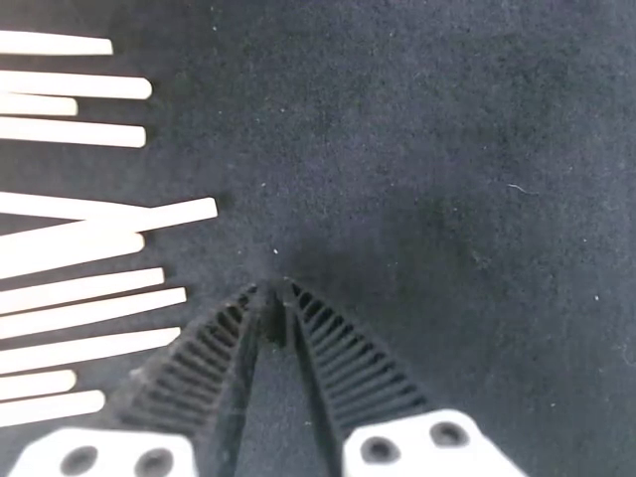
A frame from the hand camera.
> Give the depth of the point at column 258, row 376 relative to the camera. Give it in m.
0.14 m
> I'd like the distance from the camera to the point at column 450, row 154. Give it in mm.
146 mm
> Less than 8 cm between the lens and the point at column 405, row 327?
no
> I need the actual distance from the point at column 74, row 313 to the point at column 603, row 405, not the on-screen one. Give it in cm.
17 cm
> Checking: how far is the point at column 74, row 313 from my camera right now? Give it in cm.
13 cm
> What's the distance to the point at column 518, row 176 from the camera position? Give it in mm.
149 mm
